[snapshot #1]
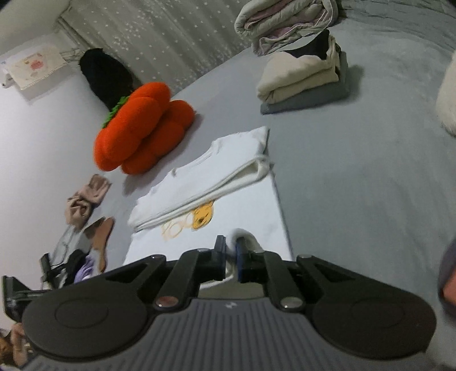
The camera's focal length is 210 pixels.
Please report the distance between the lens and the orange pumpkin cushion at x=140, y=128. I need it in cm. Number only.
52.9

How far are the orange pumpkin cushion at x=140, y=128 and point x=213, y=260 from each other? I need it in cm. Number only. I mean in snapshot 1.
53.5

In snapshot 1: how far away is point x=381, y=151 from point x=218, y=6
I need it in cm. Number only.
198.9

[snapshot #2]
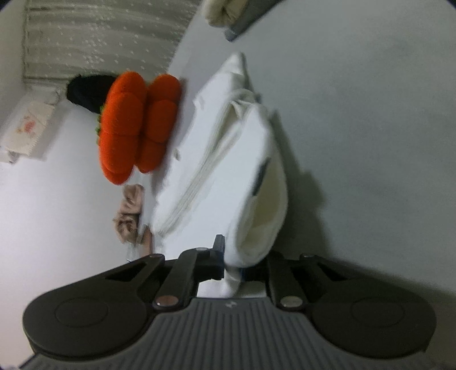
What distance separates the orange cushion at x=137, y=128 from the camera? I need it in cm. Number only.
48.6

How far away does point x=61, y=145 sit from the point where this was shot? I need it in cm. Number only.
155.5

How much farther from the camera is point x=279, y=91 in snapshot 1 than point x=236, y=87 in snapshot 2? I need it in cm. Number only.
15.2

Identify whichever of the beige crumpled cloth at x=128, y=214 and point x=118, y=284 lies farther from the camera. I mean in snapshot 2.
beige crumpled cloth at x=128, y=214

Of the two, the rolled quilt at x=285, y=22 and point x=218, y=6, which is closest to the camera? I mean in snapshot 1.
rolled quilt at x=285, y=22

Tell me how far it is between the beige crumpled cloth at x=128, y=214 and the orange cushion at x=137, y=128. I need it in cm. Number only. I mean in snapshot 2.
48.9

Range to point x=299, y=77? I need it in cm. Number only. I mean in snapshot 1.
31.3

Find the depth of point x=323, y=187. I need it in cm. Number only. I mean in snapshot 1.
23.3

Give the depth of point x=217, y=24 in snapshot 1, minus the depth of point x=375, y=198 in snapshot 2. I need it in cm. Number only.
140.6

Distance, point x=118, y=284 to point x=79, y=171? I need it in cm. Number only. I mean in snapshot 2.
205.0

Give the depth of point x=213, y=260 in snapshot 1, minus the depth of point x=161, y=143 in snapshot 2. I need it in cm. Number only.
-46.2

